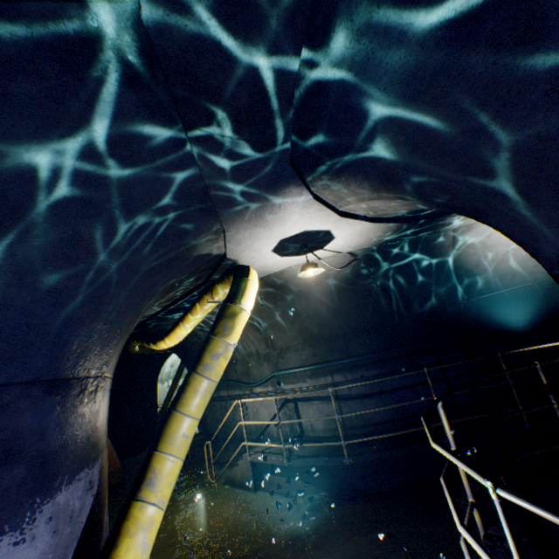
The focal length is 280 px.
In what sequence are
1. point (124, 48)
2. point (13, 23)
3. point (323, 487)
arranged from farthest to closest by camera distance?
1. point (323, 487)
2. point (124, 48)
3. point (13, 23)

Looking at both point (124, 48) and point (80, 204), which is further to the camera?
point (80, 204)

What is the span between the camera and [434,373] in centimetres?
662

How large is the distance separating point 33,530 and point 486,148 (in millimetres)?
4427

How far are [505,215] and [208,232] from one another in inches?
126

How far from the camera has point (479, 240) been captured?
241 inches

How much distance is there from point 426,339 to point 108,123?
7263 millimetres

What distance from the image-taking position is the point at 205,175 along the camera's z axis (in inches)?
103

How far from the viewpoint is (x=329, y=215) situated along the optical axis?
393 centimetres

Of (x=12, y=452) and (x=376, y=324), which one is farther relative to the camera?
(x=376, y=324)

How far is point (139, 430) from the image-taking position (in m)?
13.5

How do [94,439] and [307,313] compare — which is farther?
[307,313]

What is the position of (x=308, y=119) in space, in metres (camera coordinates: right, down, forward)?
(0.24, -1.33, 2.32)

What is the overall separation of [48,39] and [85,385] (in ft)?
9.69

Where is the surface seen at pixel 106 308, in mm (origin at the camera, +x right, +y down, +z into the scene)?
(-1903, 321, 3068)

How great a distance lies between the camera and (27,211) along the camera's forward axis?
6.13ft

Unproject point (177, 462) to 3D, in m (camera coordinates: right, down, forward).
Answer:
(-1.14, 2.05, 3.12)

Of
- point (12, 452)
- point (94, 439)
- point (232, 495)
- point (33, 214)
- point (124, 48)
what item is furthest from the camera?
point (232, 495)

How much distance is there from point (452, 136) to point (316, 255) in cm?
306

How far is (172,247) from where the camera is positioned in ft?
11.7

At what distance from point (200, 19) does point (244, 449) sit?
9.89m

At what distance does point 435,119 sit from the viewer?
1995 mm

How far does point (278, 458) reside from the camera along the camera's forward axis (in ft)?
19.5
